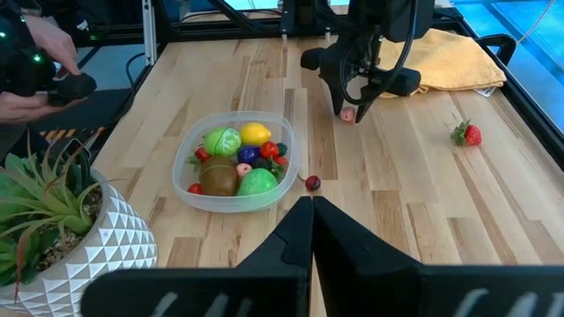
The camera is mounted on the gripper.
**Question:** what is distance between the spot at 446,155 and the spot at 545,24
Use centimeters.
**Answer:** around 316.2 cm

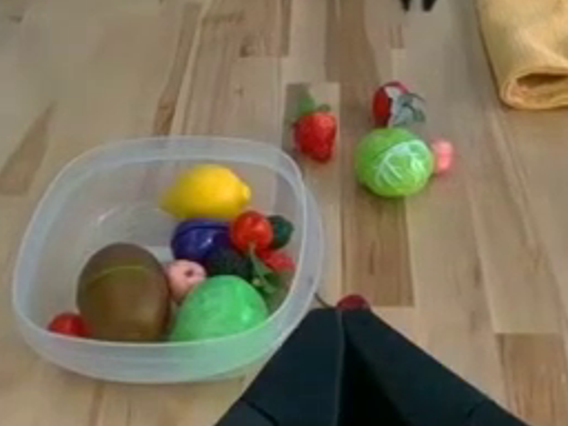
**Question:** what is distance between the spot at 49,291 and the spot at 418,143
Use centimeters.
**Answer:** around 25.3 cm

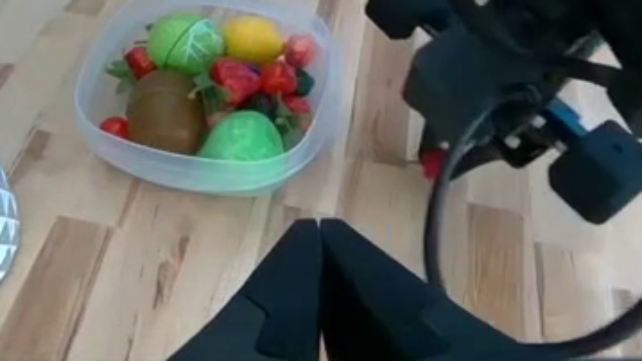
**Question:** what is distance between the spot at 147,178 and the spot at 149,54
Use centimeters.
**Answer:** around 9.6 cm

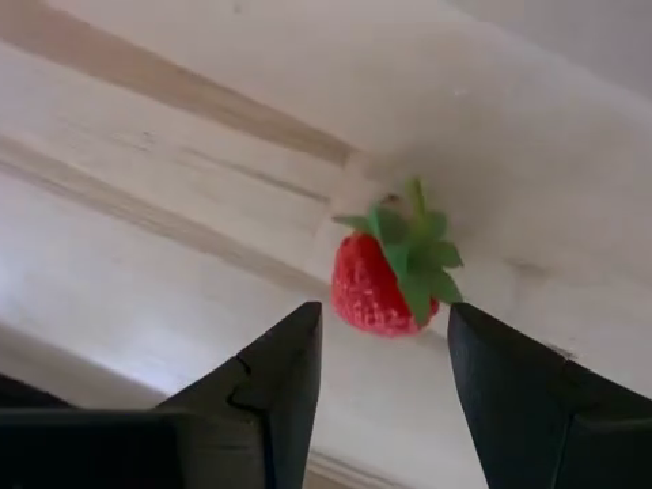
**Question:** what is distance between the spot at 446,283 and the spot at 541,21
Use centimeters.
**Answer:** around 7.4 cm

